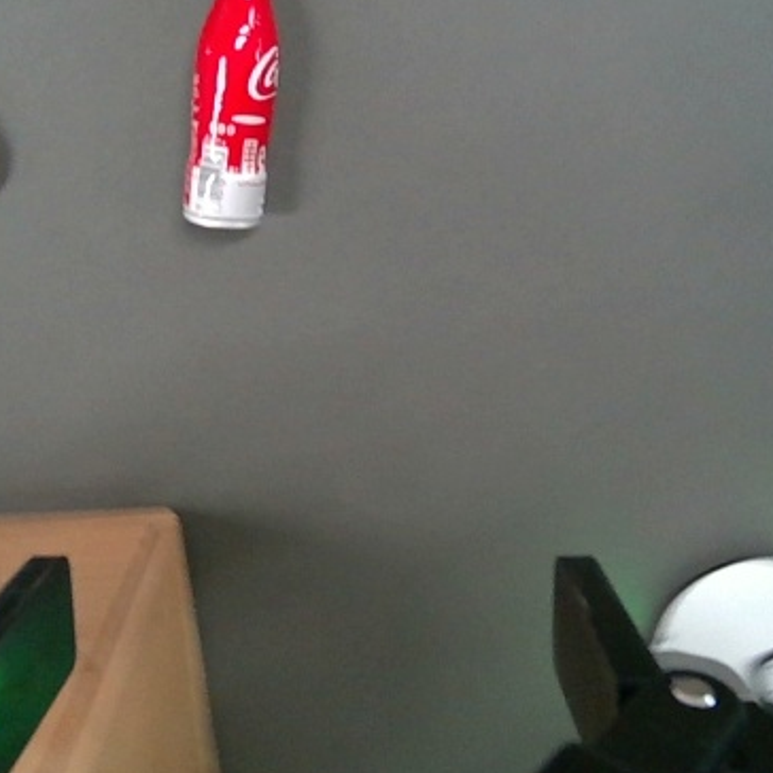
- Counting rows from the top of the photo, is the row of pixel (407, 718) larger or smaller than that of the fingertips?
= larger
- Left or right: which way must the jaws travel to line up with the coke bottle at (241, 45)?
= left
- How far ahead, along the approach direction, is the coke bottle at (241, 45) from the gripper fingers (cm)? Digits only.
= 34.9
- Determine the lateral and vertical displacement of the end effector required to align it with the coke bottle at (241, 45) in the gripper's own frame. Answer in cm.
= left 6.0, up 15.5
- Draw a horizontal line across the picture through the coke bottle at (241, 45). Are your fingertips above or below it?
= below
